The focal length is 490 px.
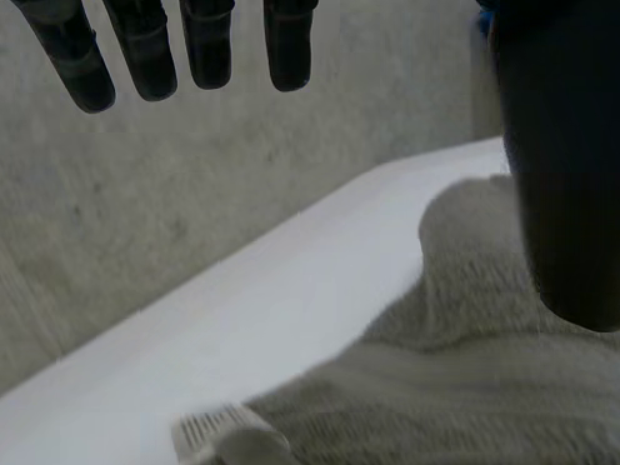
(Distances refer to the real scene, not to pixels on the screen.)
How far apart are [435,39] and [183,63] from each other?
66.1 centimetres

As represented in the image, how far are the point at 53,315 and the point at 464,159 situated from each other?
601mm

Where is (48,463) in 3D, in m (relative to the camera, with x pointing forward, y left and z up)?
(0.343, 0.187, -0.165)

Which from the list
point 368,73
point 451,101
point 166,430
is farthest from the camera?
point 451,101

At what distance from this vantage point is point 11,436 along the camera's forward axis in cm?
41.4

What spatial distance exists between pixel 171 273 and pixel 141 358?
220mm

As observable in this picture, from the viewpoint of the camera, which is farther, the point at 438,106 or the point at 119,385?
the point at 438,106

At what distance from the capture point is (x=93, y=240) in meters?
0.61

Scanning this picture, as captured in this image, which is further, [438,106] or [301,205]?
[438,106]

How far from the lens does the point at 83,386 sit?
1.510 feet

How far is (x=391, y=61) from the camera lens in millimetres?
1020

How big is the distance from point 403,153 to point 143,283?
60.7 centimetres

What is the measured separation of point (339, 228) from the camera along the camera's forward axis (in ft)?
2.13

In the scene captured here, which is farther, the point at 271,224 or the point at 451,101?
the point at 451,101

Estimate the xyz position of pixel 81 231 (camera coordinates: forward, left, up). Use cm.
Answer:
(60.6, 28.5, 0.1)

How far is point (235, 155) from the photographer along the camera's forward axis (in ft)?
2.50

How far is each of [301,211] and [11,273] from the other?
44.1 cm

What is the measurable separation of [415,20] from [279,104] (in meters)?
0.46

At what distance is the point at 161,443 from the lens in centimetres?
31.3

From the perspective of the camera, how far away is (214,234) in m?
0.73

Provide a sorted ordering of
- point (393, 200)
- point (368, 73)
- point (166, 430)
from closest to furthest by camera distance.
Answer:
point (166, 430) < point (393, 200) < point (368, 73)

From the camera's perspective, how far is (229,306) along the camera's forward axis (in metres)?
0.52

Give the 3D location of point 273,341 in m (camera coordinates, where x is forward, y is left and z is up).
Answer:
(0.397, 0.030, -0.089)
